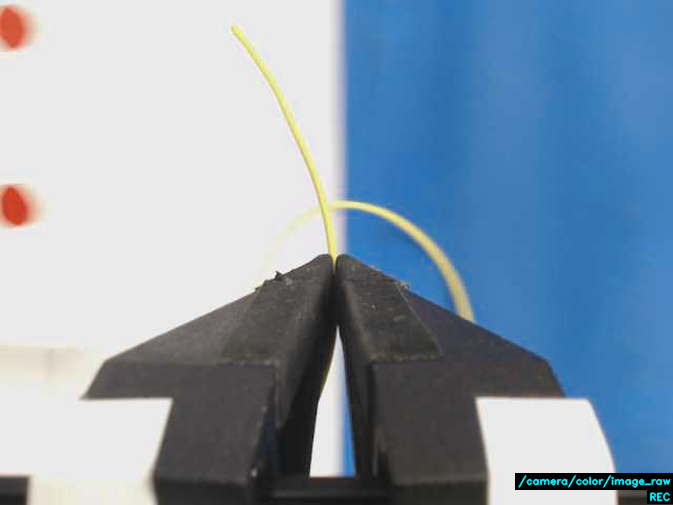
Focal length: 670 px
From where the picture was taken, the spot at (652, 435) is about 10.6 in away.
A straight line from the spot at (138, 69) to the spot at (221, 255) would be 3.1 in long.
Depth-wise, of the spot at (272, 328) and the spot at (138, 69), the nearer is the spot at (272, 328).
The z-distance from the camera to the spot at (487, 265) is 10.6 in.
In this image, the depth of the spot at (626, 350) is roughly 10.7 in.
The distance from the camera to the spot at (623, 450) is 10.6 in.
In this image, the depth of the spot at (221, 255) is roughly 10.2 in.
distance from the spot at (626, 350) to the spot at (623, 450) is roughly 1.6 in
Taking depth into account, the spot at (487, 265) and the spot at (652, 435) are 3.8 in apart.
